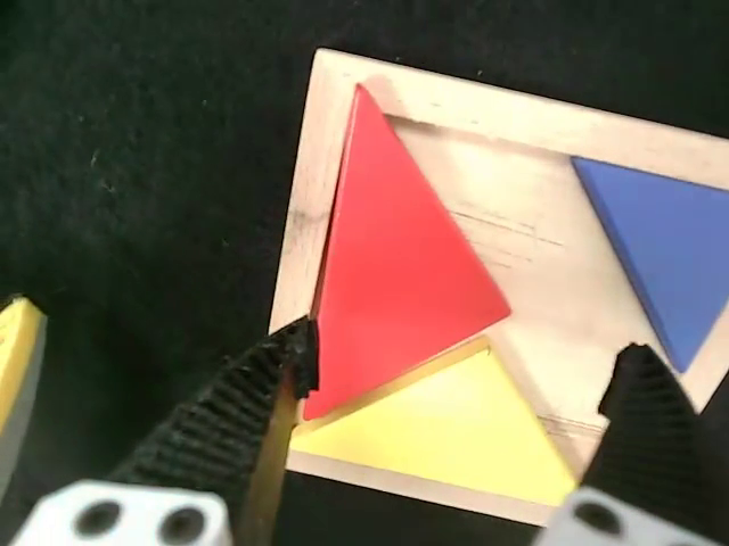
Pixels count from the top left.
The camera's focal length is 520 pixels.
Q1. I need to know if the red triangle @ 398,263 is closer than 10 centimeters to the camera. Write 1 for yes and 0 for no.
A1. 0

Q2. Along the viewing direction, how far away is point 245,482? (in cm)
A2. 8.1

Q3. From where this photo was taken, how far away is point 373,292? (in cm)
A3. 14.0

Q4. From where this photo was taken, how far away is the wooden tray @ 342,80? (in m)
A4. 0.120

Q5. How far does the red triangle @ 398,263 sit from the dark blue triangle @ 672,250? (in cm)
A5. 6.8

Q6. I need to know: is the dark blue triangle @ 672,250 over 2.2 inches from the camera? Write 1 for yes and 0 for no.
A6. 1

